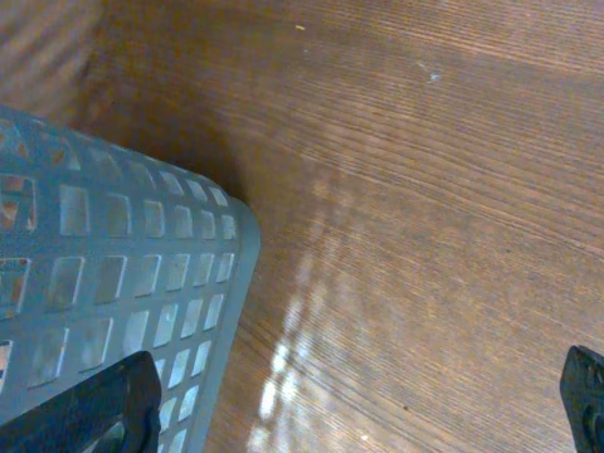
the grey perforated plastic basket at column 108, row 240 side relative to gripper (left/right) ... Left
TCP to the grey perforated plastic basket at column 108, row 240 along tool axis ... 10.3 centimetres
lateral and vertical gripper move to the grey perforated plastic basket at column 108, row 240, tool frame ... Left by 12.4 centimetres and down by 2.1 centimetres
